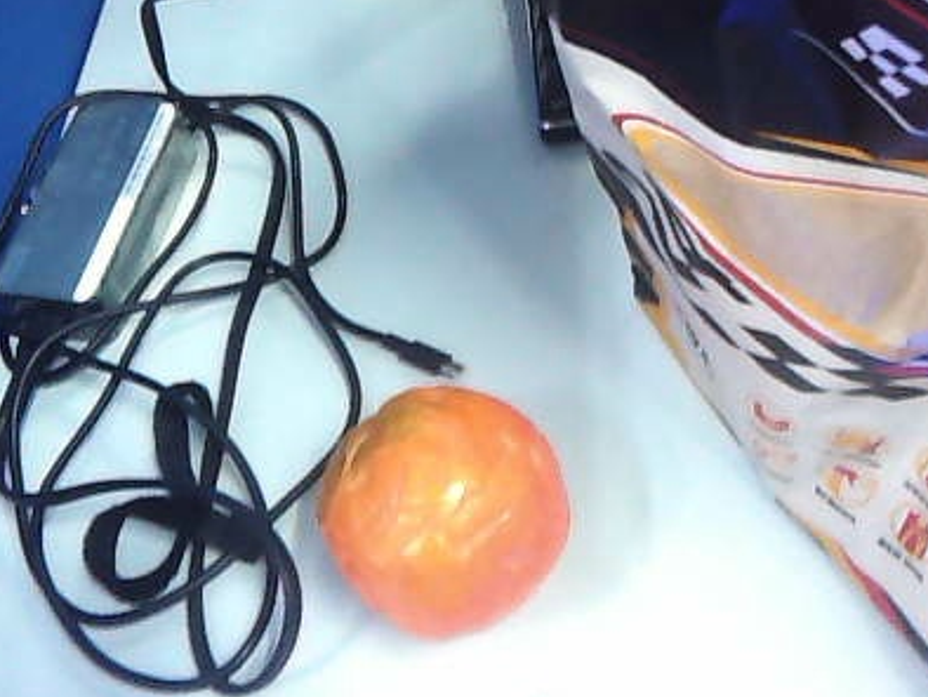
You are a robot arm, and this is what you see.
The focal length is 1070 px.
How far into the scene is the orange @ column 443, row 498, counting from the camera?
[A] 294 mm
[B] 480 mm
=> [A]
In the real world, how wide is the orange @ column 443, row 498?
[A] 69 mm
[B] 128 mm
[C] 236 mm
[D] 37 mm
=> [A]
